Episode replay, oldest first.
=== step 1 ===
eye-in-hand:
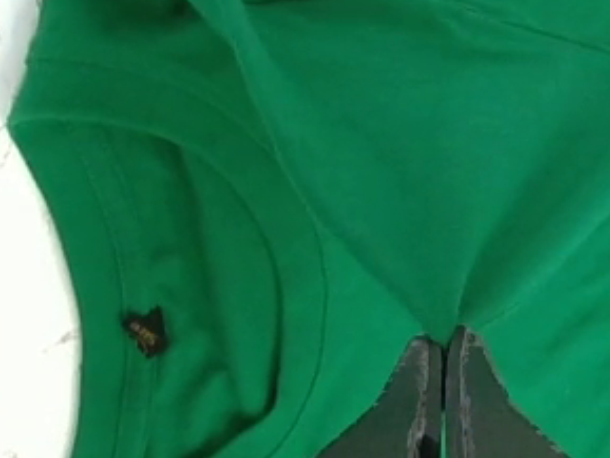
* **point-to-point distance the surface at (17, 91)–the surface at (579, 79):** 197mm
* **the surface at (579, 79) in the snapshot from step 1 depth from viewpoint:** 310mm
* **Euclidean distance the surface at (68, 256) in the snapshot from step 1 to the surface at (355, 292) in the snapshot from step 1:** 108mm
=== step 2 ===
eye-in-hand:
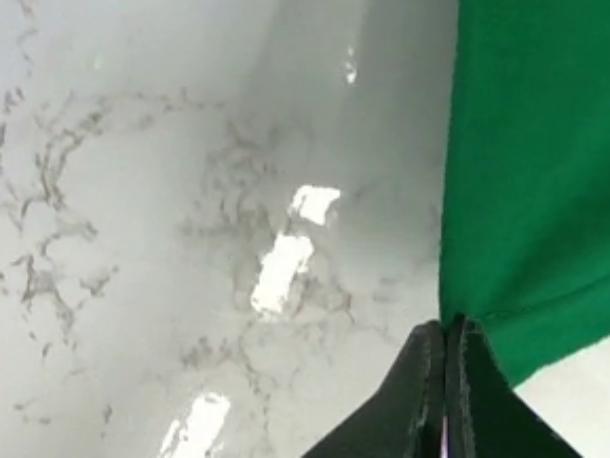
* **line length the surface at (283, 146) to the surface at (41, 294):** 57mm
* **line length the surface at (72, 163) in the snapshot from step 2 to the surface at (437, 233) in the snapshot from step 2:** 75mm
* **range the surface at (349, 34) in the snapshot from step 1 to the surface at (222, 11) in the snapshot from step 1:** 49mm
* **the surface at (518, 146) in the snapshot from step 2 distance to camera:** 169mm
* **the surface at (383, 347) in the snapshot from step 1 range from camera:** 348mm
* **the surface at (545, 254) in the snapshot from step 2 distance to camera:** 180mm
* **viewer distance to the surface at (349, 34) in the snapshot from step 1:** 291mm
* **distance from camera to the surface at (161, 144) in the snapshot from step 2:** 165mm
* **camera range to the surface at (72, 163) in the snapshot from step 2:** 165mm
